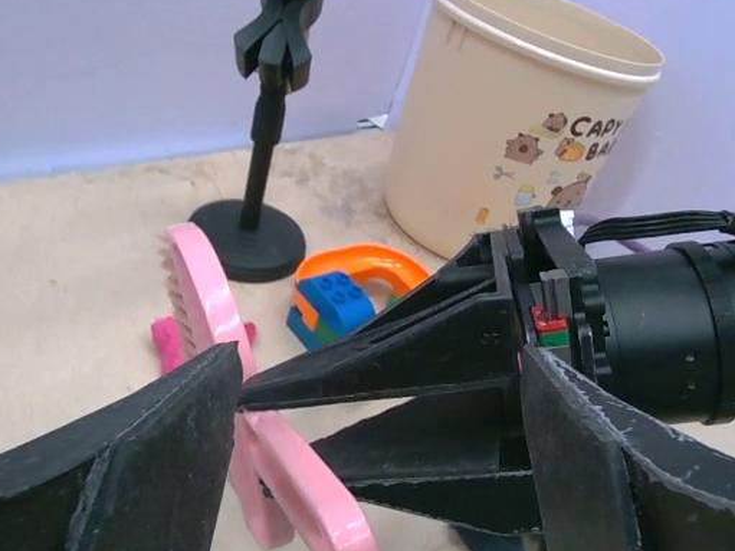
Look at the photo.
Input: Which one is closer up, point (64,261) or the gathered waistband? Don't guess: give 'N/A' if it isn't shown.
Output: N/A
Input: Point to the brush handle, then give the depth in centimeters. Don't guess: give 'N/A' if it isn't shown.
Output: (289,465), 15.2 centimeters
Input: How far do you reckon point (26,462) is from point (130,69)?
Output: 59.5 centimeters.
